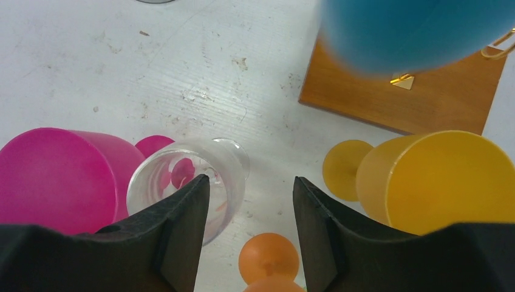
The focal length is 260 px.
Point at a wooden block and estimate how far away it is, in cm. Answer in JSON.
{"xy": [446, 103], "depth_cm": 30.0}
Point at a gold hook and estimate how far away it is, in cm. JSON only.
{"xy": [492, 57], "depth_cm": 29.6}
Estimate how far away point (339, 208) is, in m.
0.093
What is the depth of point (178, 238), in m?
0.084
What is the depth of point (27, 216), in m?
0.161
